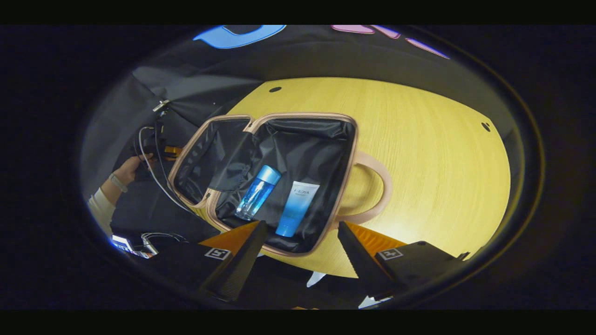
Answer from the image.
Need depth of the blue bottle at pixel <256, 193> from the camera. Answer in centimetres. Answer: 26.7 centimetres
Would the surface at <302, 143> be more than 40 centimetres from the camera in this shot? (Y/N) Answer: N
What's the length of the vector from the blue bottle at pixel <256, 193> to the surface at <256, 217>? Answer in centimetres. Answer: 5.5 centimetres
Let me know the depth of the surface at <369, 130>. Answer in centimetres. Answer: 28.9 centimetres
